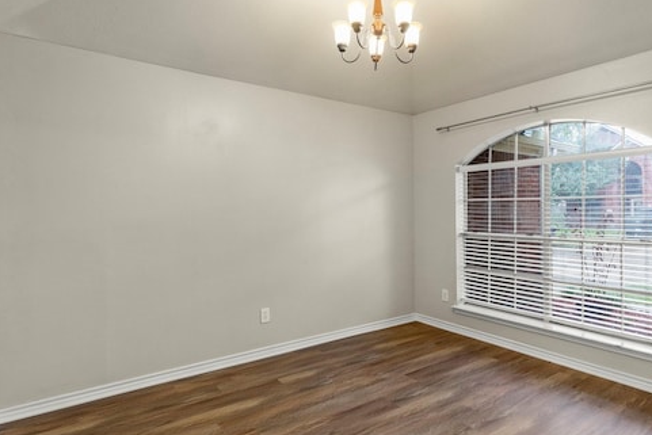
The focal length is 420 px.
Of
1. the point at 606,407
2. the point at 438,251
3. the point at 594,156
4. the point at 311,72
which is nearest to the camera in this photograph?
the point at 606,407

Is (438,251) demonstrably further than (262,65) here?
Yes

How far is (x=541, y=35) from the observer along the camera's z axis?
3.09 metres

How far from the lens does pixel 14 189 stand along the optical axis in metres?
2.96

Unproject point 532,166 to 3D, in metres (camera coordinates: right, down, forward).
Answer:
(1.98, -0.49, 3.79)

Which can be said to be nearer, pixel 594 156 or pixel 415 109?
pixel 594 156

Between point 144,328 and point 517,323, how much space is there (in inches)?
128

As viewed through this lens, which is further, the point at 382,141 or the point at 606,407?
the point at 382,141

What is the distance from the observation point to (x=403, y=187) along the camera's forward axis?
16.1 feet

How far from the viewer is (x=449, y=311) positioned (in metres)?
4.55

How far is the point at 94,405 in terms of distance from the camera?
313 centimetres

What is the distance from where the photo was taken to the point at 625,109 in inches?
118

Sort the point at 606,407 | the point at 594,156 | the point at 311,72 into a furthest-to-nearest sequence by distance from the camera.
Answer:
the point at 311,72 > the point at 594,156 > the point at 606,407

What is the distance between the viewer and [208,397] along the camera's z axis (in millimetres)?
3175

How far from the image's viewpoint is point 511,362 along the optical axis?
11.6 ft

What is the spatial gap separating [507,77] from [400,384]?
2853 mm

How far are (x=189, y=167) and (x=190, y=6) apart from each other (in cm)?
123

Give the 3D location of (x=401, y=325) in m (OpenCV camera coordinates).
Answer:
(0.89, 1.25, 4.76)

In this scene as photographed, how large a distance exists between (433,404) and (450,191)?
238 centimetres

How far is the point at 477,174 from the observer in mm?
4362

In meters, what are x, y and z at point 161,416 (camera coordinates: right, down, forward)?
(-1.08, 1.33, 2.93)

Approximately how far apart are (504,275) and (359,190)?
69.0 inches

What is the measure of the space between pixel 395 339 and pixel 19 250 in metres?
3.22
